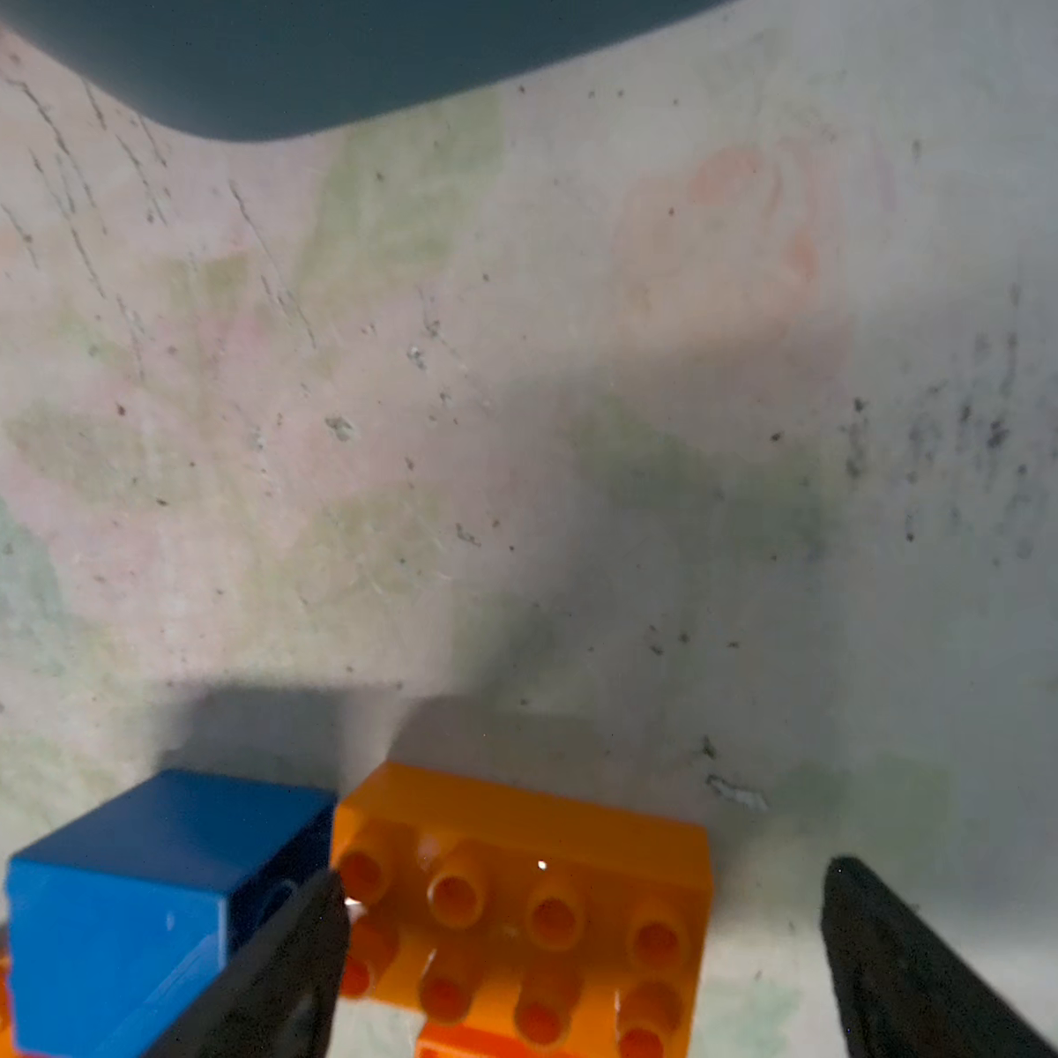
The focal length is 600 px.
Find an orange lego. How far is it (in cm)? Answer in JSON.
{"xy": [525, 907], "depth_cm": 9.4}
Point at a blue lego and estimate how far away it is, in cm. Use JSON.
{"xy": [150, 897], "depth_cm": 9.4}
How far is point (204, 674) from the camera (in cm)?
12.4
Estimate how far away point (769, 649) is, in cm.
10.8
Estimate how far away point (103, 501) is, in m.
0.12
